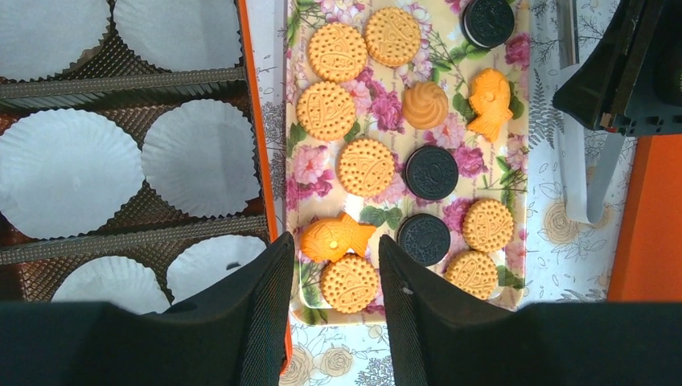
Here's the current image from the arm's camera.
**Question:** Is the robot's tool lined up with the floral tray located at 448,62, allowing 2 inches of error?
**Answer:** No

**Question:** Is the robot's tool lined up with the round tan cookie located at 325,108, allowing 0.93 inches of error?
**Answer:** No

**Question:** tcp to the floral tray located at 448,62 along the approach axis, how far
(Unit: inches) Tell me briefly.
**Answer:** 8.2 inches in the pointing direction.

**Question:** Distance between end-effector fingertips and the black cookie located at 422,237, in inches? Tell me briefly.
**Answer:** That's about 6.3 inches.

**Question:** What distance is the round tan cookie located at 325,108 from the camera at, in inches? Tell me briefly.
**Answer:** 11.0 inches.

